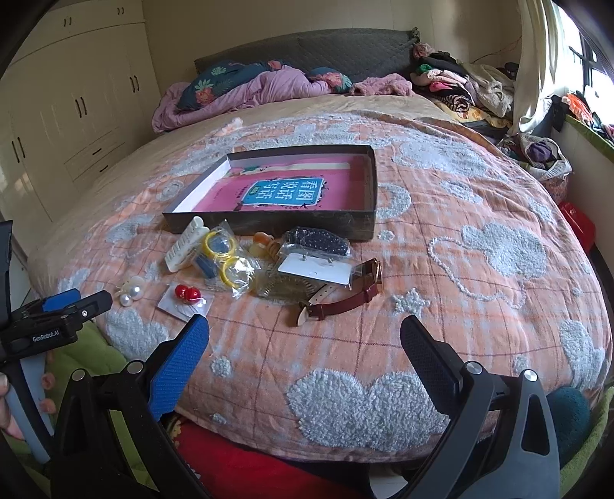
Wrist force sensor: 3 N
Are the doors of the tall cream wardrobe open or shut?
Shut
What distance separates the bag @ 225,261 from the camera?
241mm
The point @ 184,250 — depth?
264mm
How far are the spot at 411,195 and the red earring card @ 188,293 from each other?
320mm
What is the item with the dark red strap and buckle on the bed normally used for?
Telling the time
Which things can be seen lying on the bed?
There is an open box, a watch, a dark dotted pouch, clear packets, small accessories, a purple blanket and piles of clothes.
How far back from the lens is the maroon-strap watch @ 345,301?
209mm
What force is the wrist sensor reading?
3 N
